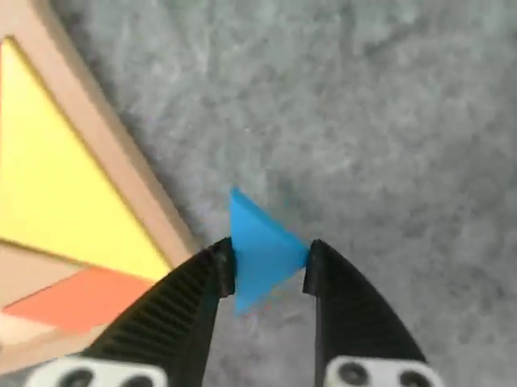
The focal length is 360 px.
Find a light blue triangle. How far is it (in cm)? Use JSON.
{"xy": [257, 243], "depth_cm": 12.5}
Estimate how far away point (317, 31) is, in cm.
10.4
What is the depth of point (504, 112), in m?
0.114
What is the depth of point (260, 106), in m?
0.114
